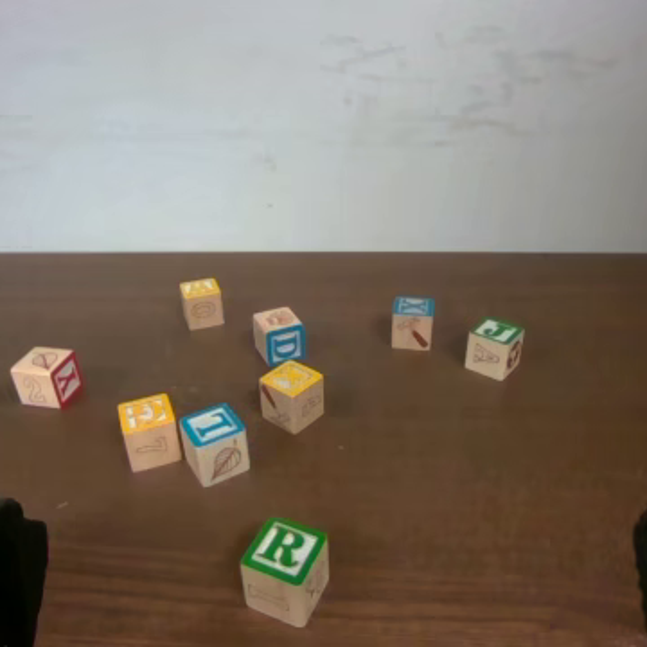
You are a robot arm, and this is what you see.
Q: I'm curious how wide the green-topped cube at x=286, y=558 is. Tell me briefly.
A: Around 1.5 inches, I'd say.
